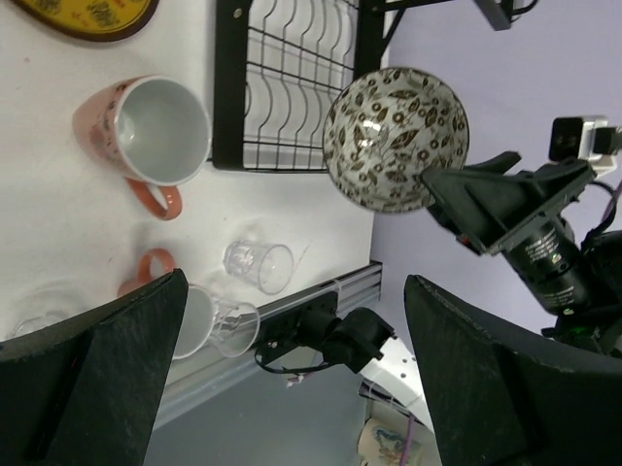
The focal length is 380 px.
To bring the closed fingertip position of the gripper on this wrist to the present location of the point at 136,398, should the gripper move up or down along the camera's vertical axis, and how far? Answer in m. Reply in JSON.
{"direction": "down", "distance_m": 0.029}

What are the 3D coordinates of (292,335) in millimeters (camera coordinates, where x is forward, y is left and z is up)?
(616, 28, -162)

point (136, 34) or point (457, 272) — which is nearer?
point (136, 34)

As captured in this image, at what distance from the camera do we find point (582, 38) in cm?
58.8

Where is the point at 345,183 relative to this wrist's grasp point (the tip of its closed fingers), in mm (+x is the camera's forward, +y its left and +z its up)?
(178, -37, 63)

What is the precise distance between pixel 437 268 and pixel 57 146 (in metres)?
0.686

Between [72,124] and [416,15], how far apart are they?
26.55 inches

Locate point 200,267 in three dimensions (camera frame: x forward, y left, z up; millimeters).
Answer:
(462, 132, -39)

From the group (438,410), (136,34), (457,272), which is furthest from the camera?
(457,272)

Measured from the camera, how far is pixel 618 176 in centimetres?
58.4

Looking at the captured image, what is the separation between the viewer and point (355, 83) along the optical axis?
1.023 ft

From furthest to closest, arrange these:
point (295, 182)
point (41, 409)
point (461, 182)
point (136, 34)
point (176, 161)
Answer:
1. point (295, 182)
2. point (136, 34)
3. point (176, 161)
4. point (461, 182)
5. point (41, 409)

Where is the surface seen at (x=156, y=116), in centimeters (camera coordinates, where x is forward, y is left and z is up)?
(33.3, 13.5, 10.5)

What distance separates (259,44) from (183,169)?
0.233 metres

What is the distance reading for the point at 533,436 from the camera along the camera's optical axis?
0.064m

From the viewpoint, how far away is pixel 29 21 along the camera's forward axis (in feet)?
0.947

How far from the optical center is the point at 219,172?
458mm

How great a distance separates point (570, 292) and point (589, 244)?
46mm

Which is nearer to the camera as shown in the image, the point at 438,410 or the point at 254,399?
the point at 438,410

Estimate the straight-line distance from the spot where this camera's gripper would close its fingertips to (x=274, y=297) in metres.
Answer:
0.447

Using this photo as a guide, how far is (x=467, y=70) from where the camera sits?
0.695m

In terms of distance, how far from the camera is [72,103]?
321 mm

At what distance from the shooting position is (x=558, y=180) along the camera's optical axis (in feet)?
0.930

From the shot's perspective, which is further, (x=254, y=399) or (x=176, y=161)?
(x=254, y=399)

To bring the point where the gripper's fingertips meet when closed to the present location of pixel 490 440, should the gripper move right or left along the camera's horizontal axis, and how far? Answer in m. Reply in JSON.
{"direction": "right", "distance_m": 0.044}

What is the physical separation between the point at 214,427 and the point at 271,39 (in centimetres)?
52.0

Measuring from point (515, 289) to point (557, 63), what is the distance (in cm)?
39.1
